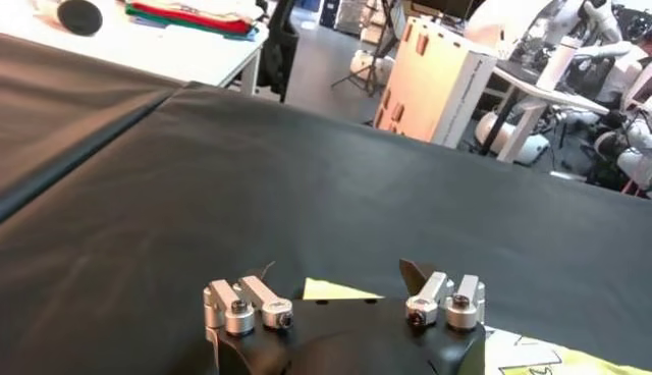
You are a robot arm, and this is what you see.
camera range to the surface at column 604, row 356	291 millimetres
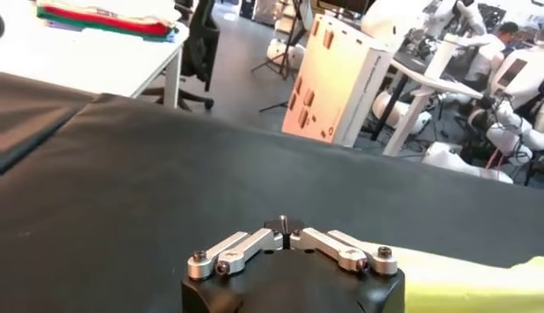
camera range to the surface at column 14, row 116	344 millimetres
